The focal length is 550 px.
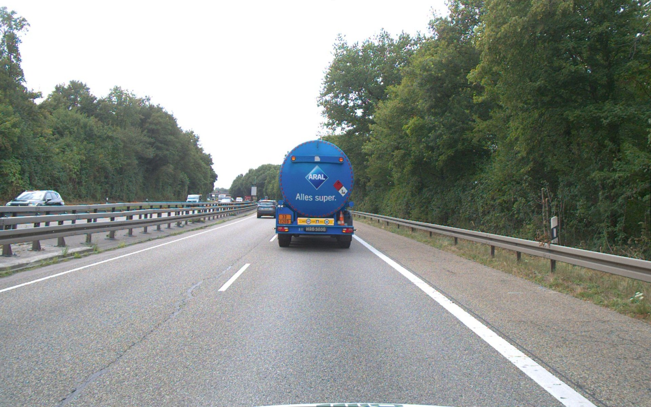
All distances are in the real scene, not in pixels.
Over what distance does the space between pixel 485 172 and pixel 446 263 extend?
527 inches

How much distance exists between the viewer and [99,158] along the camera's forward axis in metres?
63.1

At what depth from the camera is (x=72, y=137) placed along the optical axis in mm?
62304

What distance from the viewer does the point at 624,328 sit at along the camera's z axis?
678cm

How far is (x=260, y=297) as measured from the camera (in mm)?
8643

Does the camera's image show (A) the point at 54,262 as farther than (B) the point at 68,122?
No

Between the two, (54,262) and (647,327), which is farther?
(54,262)

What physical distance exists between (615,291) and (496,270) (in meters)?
3.86

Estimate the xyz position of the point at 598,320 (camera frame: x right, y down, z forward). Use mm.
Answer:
(3559, 1519, 7276)

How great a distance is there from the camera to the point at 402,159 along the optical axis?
1318 inches

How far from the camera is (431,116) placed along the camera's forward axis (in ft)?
99.5

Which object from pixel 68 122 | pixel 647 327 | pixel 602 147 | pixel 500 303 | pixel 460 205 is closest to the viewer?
pixel 647 327

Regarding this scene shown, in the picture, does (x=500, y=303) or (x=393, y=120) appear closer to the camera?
(x=500, y=303)

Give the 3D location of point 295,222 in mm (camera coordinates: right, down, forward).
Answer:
(-1099, 653, 16796)

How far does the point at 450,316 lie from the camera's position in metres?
7.43

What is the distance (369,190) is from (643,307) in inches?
2395

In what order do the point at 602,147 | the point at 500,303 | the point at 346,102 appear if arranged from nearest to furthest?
the point at 500,303
the point at 602,147
the point at 346,102

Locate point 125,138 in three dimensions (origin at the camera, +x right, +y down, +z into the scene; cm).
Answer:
(-2721, -782, 7265)

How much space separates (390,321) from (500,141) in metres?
18.0

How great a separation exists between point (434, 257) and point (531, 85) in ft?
18.4

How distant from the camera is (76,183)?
57354 mm

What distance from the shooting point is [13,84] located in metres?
52.5

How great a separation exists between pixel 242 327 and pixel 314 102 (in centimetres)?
6022
